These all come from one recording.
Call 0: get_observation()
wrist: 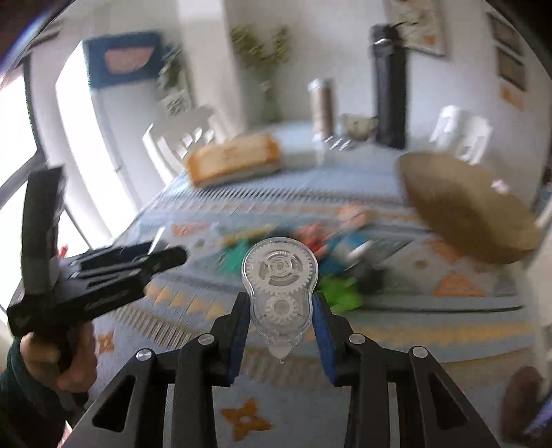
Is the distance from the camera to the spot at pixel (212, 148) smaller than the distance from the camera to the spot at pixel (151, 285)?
No.
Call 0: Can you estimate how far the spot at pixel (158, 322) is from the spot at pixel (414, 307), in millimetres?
Straight-line distance, the spot at pixel (414, 307) to the spot at pixel (158, 322): 262 mm.
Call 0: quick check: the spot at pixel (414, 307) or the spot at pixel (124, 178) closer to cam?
Checking the spot at pixel (414, 307) against the spot at pixel (124, 178), the one with less depth is the spot at pixel (414, 307).
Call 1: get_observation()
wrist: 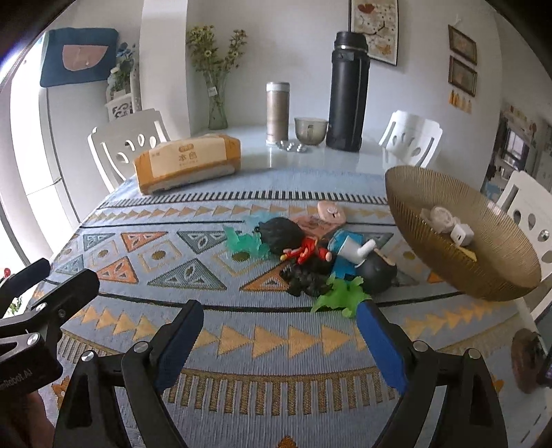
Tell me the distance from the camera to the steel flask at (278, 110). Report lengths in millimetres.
The camera sees the steel flask at (278, 110) at a depth of 524 mm.
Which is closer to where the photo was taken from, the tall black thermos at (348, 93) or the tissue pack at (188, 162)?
Comparing how far the tall black thermos at (348, 93) and the tissue pack at (188, 162) are from the camera, the nearer is the tissue pack.
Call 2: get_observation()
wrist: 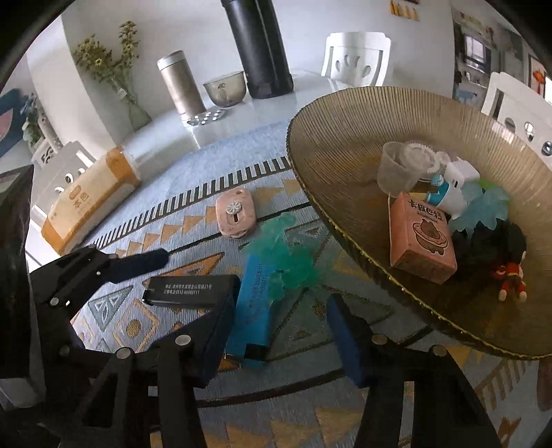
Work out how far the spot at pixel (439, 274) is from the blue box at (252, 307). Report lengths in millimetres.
In the real scene, the spot at pixel (439, 274) and the blue box at (252, 307) are separated by 113 mm, point to point.
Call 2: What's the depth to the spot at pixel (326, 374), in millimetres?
From the lens, the spot at pixel (326, 374) is about 100 mm away.
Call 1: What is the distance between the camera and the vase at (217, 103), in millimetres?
Along the camera's viewing axis, the vase at (217, 103) is 776 mm out.
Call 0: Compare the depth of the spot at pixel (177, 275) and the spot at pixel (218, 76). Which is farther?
For the spot at pixel (177, 275) versus the spot at pixel (218, 76), the deeper object is the spot at pixel (218, 76).
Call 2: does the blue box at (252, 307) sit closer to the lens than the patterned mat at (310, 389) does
No.
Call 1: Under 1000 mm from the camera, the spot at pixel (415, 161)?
Yes.
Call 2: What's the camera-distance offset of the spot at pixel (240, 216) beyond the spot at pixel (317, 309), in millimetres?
The distance from the camera to the spot at pixel (240, 216) exceeds that to the spot at pixel (317, 309) by 47 mm.
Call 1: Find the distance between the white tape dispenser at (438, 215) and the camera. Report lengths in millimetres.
The estimated depth of the white tape dispenser at (438, 215) from the camera is 265 mm.
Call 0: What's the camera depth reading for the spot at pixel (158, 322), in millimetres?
In camera coordinates, the spot at pixel (158, 322) has a depth of 192 mm.
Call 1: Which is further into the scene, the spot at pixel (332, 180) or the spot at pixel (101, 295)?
Between the spot at pixel (332, 180) and the spot at pixel (101, 295), the more distant from the lens is the spot at pixel (332, 180).
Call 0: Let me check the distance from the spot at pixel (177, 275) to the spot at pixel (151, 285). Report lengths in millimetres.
The spot at pixel (177, 275) and the spot at pixel (151, 285) sit about 39 mm from each other.
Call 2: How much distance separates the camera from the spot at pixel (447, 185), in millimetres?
The estimated depth of the spot at pixel (447, 185) from the camera is 110 mm.
